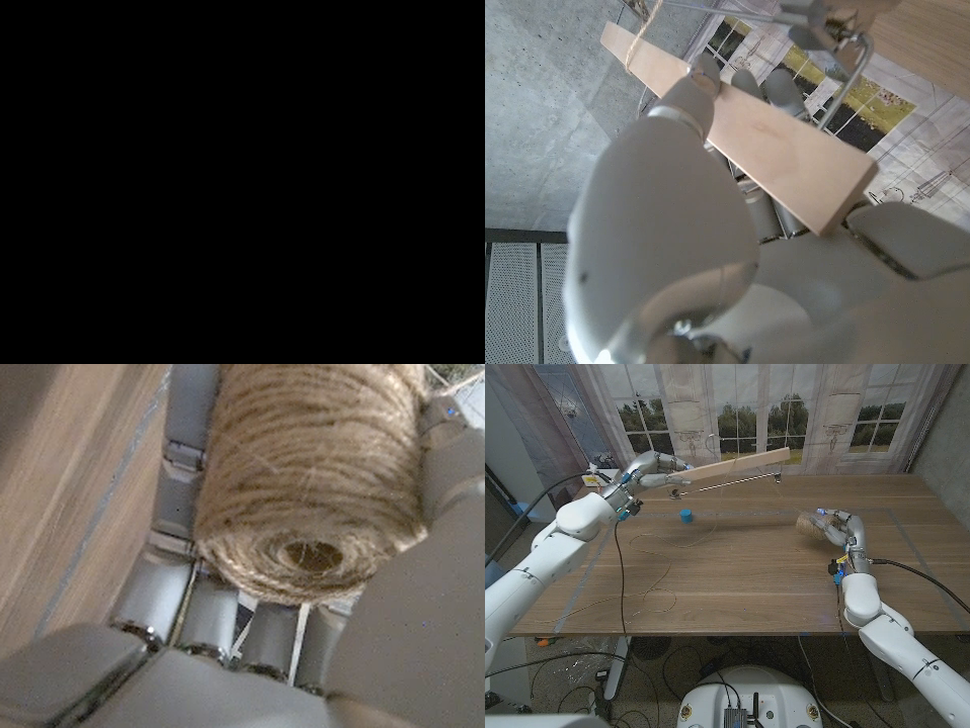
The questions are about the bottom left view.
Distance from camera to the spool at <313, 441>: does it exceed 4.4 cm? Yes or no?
yes
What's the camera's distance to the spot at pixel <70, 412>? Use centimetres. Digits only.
23.5
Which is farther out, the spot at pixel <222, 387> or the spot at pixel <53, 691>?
spot at pixel <222, 387>
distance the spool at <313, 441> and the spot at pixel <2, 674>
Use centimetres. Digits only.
7.7
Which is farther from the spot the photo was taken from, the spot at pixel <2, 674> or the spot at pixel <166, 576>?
spot at pixel <166, 576>
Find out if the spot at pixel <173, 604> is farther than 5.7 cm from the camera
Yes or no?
yes
